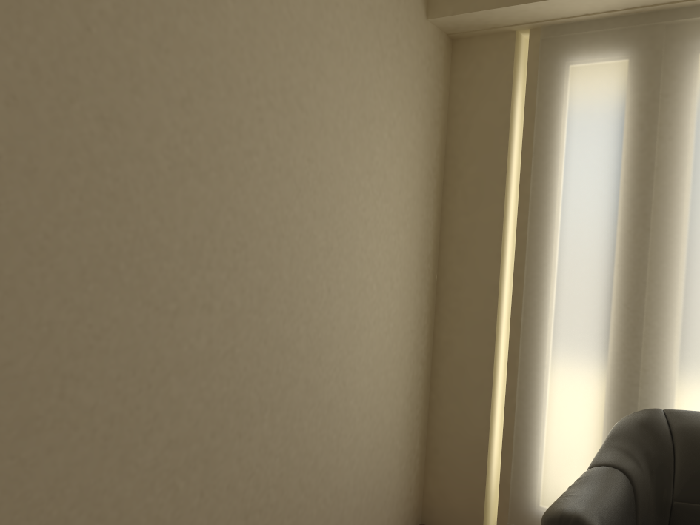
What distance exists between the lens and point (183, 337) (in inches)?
81.0

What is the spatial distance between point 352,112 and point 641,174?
1.33 meters

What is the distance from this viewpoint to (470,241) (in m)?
3.40

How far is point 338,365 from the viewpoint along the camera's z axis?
278 centimetres

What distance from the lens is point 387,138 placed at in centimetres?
300

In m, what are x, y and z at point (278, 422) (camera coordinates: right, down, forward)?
(-0.27, 0.60, 2.47)

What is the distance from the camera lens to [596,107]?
305 cm

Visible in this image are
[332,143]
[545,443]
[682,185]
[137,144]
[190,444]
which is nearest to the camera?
[137,144]

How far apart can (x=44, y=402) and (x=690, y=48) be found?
284cm

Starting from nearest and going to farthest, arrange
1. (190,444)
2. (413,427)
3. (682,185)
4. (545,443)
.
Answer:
(190,444)
(682,185)
(545,443)
(413,427)

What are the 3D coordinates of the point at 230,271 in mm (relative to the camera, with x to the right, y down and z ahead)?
(-401, 30, 2214)

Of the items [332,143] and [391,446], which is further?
[391,446]

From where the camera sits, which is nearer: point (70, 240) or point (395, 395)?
point (70, 240)

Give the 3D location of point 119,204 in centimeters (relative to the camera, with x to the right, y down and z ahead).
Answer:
(-64, -16, 183)

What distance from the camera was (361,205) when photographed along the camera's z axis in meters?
2.86

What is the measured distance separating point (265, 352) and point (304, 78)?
1.03m

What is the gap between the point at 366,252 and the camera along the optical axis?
9.54 feet

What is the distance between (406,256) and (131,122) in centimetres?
167

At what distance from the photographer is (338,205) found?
2.71m

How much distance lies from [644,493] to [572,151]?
1536 millimetres

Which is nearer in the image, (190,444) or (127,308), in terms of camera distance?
(127,308)

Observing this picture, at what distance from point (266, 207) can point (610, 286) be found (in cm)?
166

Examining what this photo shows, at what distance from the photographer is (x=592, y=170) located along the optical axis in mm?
3051
